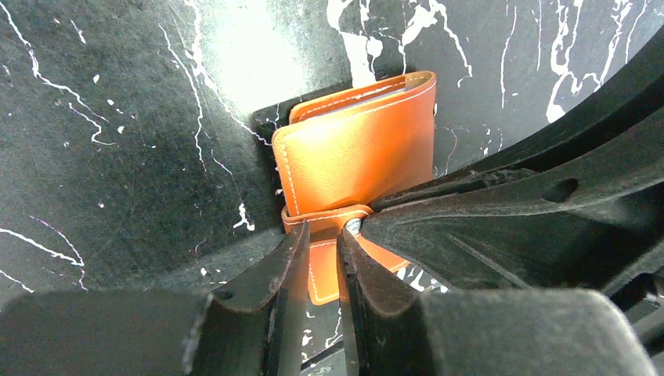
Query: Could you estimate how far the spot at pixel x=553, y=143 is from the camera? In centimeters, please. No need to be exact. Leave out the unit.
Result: 11
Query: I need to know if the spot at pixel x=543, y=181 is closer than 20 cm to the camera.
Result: yes
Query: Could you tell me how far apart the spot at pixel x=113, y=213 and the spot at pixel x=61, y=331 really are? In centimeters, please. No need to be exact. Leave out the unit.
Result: 11
